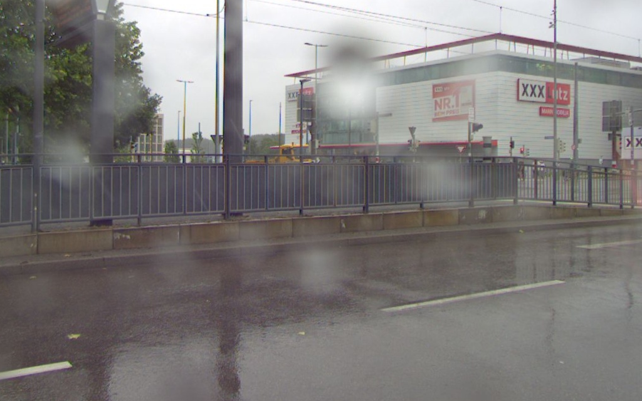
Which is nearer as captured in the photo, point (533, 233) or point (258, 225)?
point (258, 225)

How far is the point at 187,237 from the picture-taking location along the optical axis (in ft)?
28.4

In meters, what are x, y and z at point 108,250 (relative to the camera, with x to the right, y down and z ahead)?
(-2.74, 0.64, 7.71)

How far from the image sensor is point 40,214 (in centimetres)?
736

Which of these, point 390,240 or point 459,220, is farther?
point 459,220

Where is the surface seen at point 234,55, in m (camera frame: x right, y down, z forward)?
(-1.35, -2.20, 9.55)

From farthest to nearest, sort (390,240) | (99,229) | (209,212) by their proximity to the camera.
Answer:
(390,240), (209,212), (99,229)

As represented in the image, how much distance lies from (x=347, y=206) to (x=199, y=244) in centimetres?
334

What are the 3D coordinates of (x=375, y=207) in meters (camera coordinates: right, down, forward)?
(0.90, 0.11, 11.06)

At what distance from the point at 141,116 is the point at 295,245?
49523mm

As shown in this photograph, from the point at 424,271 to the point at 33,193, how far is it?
744 centimetres

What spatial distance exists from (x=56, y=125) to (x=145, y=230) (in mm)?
30178

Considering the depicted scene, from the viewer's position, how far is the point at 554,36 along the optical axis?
170ft

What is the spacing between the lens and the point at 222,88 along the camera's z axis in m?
9.60

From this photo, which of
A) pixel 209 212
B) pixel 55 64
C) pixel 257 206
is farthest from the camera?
pixel 55 64

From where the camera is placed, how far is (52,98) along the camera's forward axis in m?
33.2

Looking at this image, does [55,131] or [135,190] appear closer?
[135,190]

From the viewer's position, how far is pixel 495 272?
45.1 ft

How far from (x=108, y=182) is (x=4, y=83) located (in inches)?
1158

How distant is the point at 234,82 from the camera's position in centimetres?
953

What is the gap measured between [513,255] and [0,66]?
30.5 metres

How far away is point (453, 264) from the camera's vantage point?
12518mm

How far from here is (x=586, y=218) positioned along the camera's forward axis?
14.5 metres
